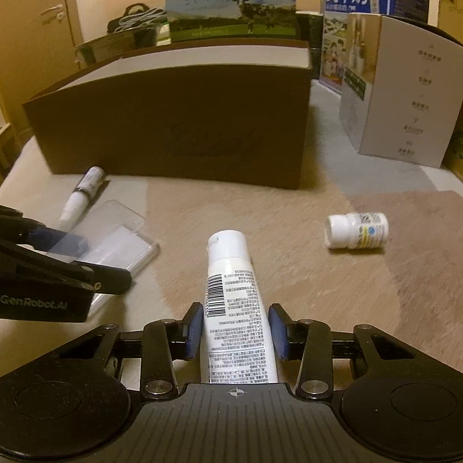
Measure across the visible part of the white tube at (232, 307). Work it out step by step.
Real size ~ 3.0 cm
Edge pixels: (204, 310), (264, 305)
Apparent size = sqrt((264 - 204)**2 + (310 - 305)**2) = 60 px
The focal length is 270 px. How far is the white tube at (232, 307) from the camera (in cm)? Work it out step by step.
Distance = focal length * real size / apparent size = 270 * 3.0 / 60 = 13.5 cm
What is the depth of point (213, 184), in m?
0.259
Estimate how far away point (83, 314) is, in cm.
12.6
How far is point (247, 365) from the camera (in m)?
0.106
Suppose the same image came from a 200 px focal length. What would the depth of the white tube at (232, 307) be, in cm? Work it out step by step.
Distance = focal length * real size / apparent size = 200 * 3.0 / 60 = 10.0 cm
